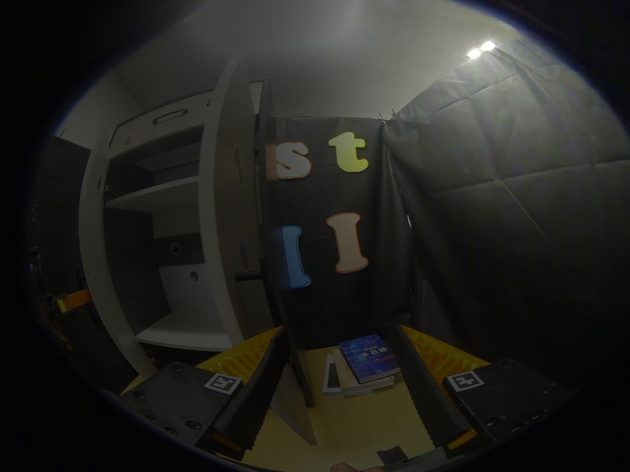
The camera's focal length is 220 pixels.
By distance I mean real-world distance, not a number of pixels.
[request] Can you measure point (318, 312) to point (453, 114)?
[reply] 115.2 cm
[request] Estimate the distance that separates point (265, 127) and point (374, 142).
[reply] 85.7 cm
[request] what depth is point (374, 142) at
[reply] 105.6 cm
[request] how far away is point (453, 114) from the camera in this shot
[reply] 54.4 cm
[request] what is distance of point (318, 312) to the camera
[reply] 95.2 cm
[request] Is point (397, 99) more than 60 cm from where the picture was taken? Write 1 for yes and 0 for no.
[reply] 1
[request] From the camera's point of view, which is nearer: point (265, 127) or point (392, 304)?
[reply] Point (265, 127)
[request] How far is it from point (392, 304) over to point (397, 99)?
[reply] 144.1 cm
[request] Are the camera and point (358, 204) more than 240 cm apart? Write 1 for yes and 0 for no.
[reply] 0
